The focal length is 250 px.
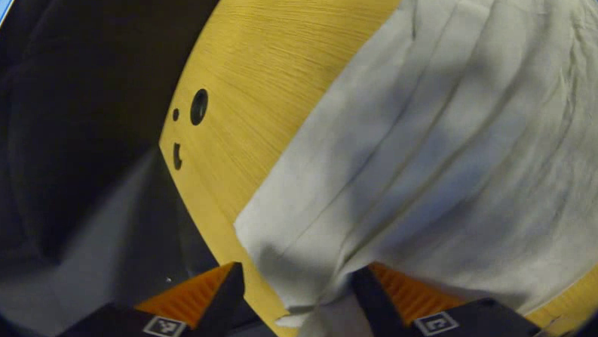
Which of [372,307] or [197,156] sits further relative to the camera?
[197,156]

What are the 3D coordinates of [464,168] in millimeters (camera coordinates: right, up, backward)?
(87, -1, -106)

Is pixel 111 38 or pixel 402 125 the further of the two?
pixel 111 38

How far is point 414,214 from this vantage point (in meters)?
0.123

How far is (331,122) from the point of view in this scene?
169 mm

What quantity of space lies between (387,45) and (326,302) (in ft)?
0.685

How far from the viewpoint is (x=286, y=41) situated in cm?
20.7

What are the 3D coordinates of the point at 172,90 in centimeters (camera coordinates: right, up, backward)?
(-24.1, 16.7, -39.2)

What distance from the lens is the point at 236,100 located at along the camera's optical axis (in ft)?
0.827

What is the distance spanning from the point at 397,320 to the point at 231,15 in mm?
421

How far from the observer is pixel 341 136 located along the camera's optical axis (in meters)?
0.163

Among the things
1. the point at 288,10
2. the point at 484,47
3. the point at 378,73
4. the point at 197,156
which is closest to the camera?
the point at 484,47

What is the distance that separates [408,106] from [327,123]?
0.200ft

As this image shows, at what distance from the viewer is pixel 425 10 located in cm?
11.3

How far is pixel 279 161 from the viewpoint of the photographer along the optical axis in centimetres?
20.2

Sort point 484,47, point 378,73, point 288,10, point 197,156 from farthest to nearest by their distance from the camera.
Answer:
1. point 197,156
2. point 288,10
3. point 378,73
4. point 484,47

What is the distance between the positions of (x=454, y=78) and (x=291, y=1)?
20.9cm

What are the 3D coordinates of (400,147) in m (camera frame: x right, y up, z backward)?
(0.061, 0.014, -0.134)

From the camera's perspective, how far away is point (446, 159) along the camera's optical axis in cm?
11.4

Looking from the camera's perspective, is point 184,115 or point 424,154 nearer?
point 424,154

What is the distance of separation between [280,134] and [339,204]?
0.087 meters

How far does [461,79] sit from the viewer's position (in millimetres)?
107

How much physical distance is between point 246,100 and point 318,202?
146 millimetres
